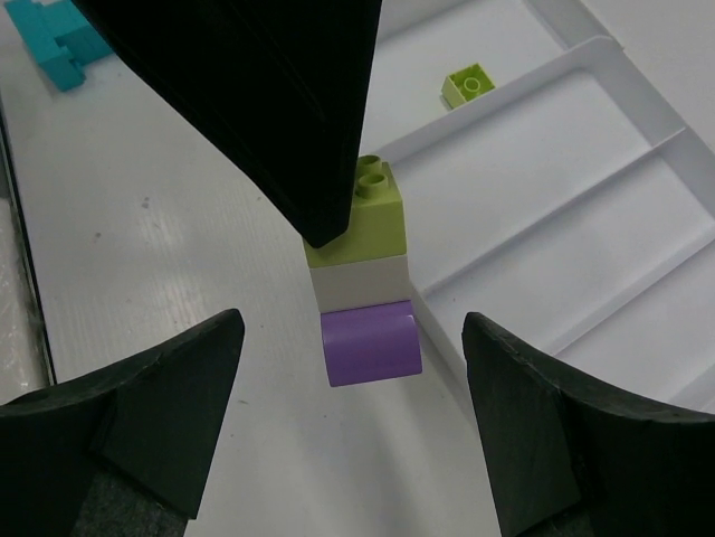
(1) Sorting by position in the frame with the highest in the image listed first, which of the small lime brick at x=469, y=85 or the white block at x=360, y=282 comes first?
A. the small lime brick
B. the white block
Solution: A
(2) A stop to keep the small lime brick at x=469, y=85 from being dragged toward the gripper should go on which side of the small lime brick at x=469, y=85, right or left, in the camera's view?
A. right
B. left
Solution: B
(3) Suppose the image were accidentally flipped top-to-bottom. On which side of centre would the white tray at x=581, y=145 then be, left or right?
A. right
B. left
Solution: A
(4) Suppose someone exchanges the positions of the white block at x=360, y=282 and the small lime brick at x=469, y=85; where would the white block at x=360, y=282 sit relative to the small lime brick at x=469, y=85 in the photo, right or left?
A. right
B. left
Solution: A
